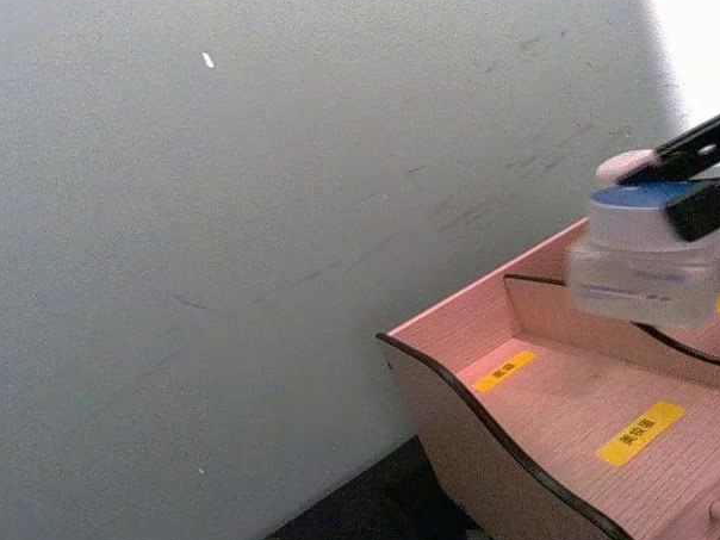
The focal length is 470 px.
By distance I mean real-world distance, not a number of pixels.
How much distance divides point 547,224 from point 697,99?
0.23 meters

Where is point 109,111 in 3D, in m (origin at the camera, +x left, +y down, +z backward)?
(0.170, -0.107, -0.315)

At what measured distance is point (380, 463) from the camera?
17.93 inches

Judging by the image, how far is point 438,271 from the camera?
1.383 ft

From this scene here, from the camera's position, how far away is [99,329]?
33.9 cm

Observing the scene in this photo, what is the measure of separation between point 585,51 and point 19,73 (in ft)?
1.49

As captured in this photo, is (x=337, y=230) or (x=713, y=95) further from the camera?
(x=713, y=95)

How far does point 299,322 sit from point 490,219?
19.6cm

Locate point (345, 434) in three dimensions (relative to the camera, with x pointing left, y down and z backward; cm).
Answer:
(1.4, 14.9, -42.8)

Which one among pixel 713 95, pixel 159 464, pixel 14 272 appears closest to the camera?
pixel 14 272

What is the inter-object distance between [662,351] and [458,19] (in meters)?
0.30

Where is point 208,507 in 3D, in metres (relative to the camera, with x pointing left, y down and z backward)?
(0.128, 0.200, -0.396)

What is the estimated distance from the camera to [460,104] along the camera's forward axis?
1.308 feet

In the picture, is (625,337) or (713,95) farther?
(713,95)

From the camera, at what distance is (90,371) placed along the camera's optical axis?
0.34m

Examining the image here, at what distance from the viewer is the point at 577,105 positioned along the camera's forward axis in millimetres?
438

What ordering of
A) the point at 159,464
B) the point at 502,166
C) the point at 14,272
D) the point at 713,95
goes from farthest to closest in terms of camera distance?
the point at 713,95
the point at 502,166
the point at 159,464
the point at 14,272

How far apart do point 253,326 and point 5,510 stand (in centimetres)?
21.9

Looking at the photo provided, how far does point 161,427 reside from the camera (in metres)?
0.37

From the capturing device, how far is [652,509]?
0.781ft

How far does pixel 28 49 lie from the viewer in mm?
294

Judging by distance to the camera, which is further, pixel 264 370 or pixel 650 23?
pixel 650 23

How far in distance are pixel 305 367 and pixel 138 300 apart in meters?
0.14
